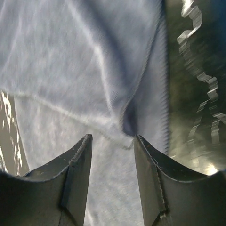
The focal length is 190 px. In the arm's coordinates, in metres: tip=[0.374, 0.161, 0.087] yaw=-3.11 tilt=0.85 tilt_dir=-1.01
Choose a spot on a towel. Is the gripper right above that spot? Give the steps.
Towel: at (80, 61)
Spot straight below the gripper: (146, 122)
Gap right in the image ≈ -0.092 m
Gap up in the image ≈ 0.074 m
Image right, in the arm's axes = (cos(yaw), sin(yaw)) = (cos(-3.11), sin(-3.11)) = (-1.000, -0.032)
Image up, in the arm's axes = (-sin(yaw), cos(yaw)) = (0.032, -1.000)
Move = gap right × image right + gap up × image up = -0.092 × (-1.000, -0.032) + 0.074 × (0.032, -1.000) = (0.094, -0.071) m
Target = tip + move = (0.374, 0.161) + (0.094, -0.071) = (0.468, 0.090) m
Length of the move = √(0.094² + (-0.071)²) = 0.118 m
Lined up (within 0.02 m)? 0.118 ≥ 0.02, so no
